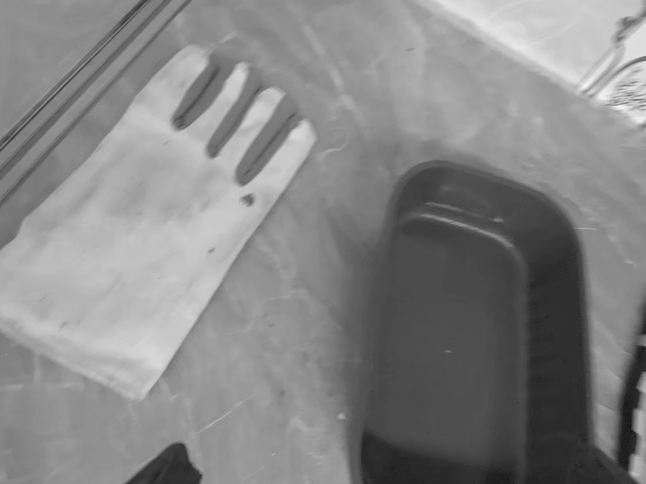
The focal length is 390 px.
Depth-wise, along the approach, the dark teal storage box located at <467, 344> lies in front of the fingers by 193 mm.
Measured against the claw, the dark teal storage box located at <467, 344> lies right.
